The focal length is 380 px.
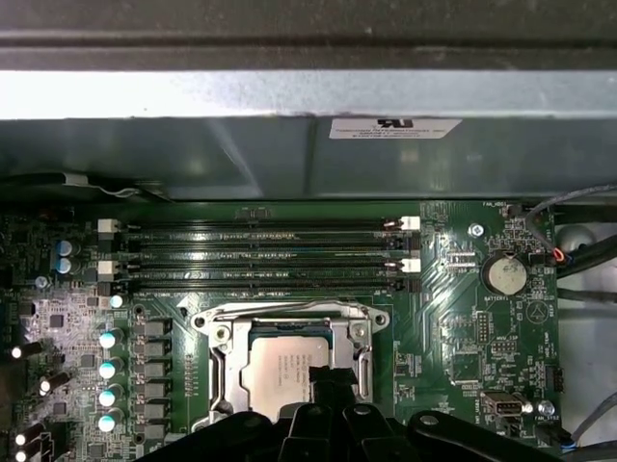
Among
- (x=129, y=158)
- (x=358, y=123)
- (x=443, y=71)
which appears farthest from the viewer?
(x=129, y=158)

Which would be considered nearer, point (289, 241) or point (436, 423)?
point (436, 423)

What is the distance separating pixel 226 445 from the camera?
96 mm

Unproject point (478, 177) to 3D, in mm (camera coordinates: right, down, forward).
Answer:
(70, -24, 155)

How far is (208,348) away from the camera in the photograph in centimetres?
19.4

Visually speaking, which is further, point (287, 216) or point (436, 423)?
point (287, 216)

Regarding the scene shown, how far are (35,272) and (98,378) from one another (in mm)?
65

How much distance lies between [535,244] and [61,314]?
0.254 m

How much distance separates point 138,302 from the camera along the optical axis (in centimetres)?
19.8

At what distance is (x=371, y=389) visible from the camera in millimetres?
194

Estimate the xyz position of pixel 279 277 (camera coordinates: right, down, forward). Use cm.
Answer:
(-1.5, 2.2, 19.9)

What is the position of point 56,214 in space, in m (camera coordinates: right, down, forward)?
(-0.130, -0.011, 0.195)

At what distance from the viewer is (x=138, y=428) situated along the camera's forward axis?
7.67 inches

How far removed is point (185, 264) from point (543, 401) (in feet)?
0.661

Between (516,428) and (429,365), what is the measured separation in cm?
5.4

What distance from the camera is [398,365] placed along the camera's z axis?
19.9cm

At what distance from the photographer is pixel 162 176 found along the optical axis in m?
0.164

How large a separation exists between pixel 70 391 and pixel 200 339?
72mm

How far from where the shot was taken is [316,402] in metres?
0.125

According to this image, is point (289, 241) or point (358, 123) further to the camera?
point (289, 241)

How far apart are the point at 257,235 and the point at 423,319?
0.321 ft

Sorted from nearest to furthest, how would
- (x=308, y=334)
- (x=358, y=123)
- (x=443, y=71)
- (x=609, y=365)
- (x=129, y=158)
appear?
(x=443, y=71), (x=358, y=123), (x=129, y=158), (x=308, y=334), (x=609, y=365)

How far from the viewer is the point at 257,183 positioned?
16.2 cm
